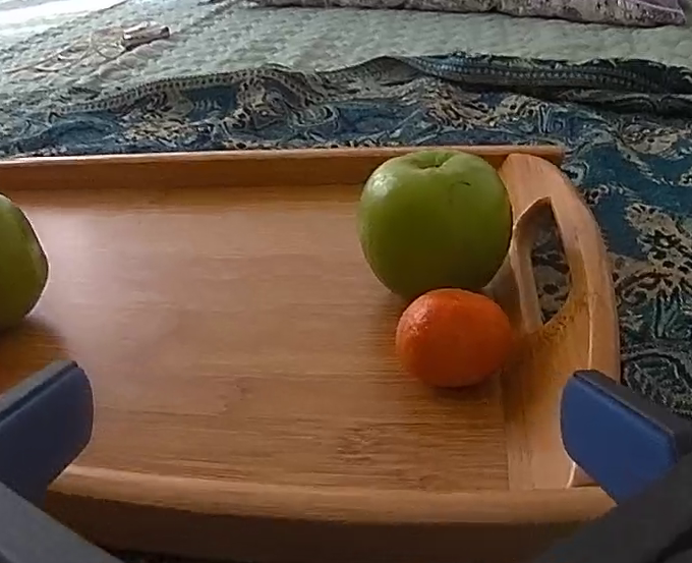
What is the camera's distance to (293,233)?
348 mm

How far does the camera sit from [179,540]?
18.3 cm

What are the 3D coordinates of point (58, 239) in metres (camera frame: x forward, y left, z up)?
(0.359, 0.142, 0.018)

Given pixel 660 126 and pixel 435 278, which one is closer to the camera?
pixel 435 278

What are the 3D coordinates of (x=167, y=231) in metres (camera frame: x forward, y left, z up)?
(0.359, 0.086, 0.023)

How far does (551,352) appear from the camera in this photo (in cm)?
22.5

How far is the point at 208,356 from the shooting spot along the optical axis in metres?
0.268

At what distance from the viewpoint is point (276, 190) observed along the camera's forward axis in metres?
0.392

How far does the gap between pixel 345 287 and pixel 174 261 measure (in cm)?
8.2

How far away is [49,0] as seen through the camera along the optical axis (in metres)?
1.533

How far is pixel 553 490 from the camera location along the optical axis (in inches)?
6.88

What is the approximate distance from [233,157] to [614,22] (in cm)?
60.5

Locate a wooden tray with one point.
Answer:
(257,404)

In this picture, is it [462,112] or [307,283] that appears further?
[462,112]

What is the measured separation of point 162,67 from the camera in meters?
0.740

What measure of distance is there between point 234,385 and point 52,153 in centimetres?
30.8

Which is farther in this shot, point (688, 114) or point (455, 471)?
point (688, 114)

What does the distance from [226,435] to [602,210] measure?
218 millimetres
